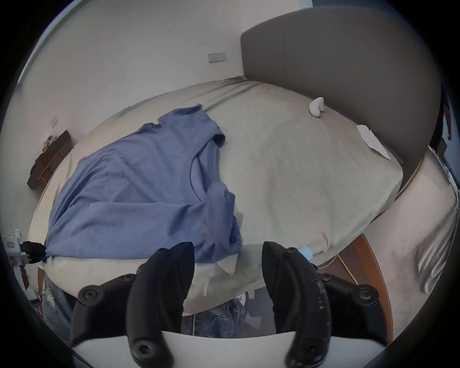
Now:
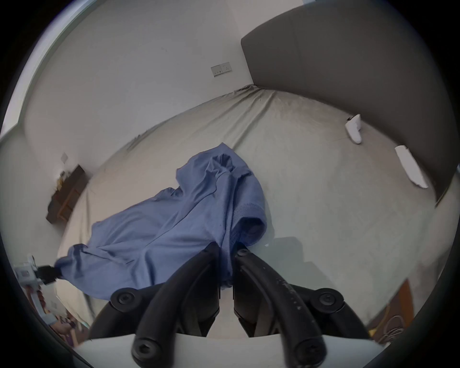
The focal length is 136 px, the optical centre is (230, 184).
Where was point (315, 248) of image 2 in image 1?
[252, 162]
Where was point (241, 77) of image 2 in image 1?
[233, 67]
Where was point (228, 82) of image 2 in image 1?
[220, 70]
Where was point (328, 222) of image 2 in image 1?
[268, 149]
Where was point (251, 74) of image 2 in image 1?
[243, 66]
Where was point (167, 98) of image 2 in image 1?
[162, 76]
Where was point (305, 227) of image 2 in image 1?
[246, 149]
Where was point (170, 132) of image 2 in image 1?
[158, 103]
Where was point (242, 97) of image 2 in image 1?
[229, 82]
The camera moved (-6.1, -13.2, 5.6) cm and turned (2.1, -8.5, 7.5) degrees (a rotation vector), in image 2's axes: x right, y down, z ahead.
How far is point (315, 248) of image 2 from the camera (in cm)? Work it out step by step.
Match in image 1: (252, 162)
Lens distortion: too large to triangulate
Depth ≈ 16.4 cm
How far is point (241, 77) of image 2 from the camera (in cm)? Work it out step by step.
Match in image 1: (233, 67)
Lens distortion: too large to triangulate
Depth ≈ 101.2 cm
